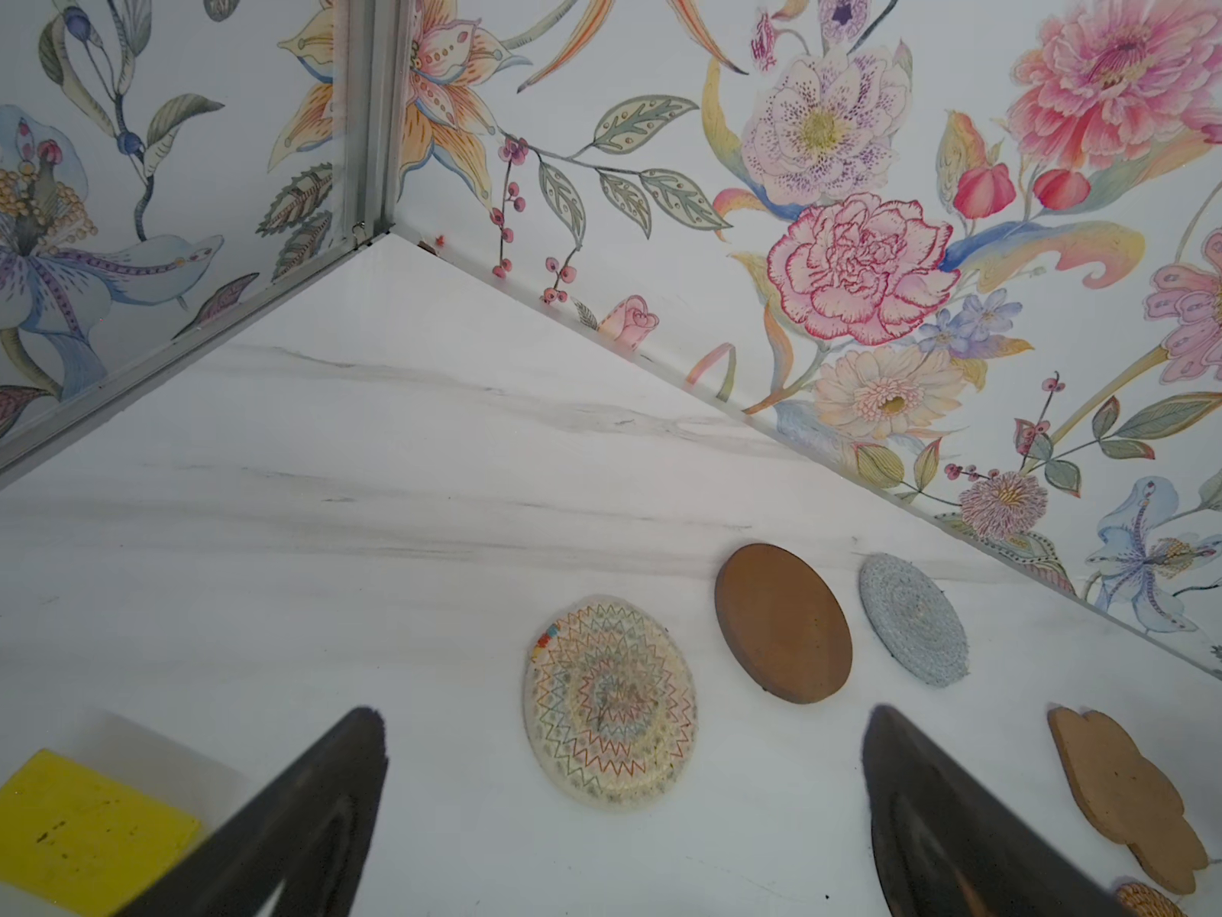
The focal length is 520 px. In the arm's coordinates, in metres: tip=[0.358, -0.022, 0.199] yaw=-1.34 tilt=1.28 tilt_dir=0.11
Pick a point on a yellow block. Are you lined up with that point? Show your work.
Yellow block: pixel (69, 835)
Spot straight below the gripper: (452, 885)
Error right in the image ≈ -0.129 m
Error up in the image ≈ 0.003 m
Image right, in the arm's axes = (cos(yaw), sin(yaw)) = (cos(-1.34), sin(-1.34)) = (0.229, -0.973)
Image up, in the arm's axes = (-sin(yaw), cos(yaw)) = (0.973, 0.229)
Move = error right · image right + error up · image up = -0.129 · (0.229, -0.973) + 0.003 · (0.973, 0.229) = (-0.027, 0.126) m
Goal = tip + move = (0.358, -0.022) + (-0.027, 0.126) = (0.331, 0.104) m
Distance to move = √((-0.027)² + 0.126²) = 0.129 m
Lined up (within 0.02 m)? 0.129 ≥ 0.02, so no
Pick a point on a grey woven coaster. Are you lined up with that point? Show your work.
Grey woven coaster: pixel (909, 609)
Spot straight below the gripper: (452, 885)
Error right in the image ≈ 0.331 m
Error up in the image ≈ 0.183 m
Image right, in the arm's axes = (cos(yaw), sin(yaw)) = (cos(-1.34), sin(-1.34)) = (0.229, -0.973)
Image up, in the arm's axes = (-sin(yaw), cos(yaw)) = (0.973, 0.229)
Move = error right · image right + error up · image up = 0.331 · (0.229, -0.973) + 0.183 · (0.973, 0.229) = (0.254, -0.280) m
Goal = tip + move = (0.358, -0.022) + (0.254, -0.280) = (0.612, -0.302) m
Distance to move = √(0.254² + (-0.280)²) = 0.378 m
Lined up (within 0.02 m)? 0.378 ≥ 0.02, so no
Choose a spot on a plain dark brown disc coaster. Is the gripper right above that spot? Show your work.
Plain dark brown disc coaster: pixel (781, 619)
Spot straight below the gripper: (452, 885)
Error right in the image ≈ 0.194 m
Error up in the image ≈ 0.147 m
Image right, in the arm's axes = (cos(yaw), sin(yaw)) = (cos(-1.34), sin(-1.34)) = (0.229, -0.973)
Image up, in the arm's axes = (-sin(yaw), cos(yaw)) = (0.973, 0.229)
Move = error right · image right + error up · image up = 0.194 · (0.229, -0.973) + 0.147 · (0.973, 0.229) = (0.187, -0.155) m
Goal = tip + move = (0.358, -0.022) + (0.187, -0.155) = (0.545, -0.177) m
Distance to move = √(0.187² + (-0.155)²) = 0.243 m
Lined up (within 0.02 m)? 0.243 ≥ 0.02, so no
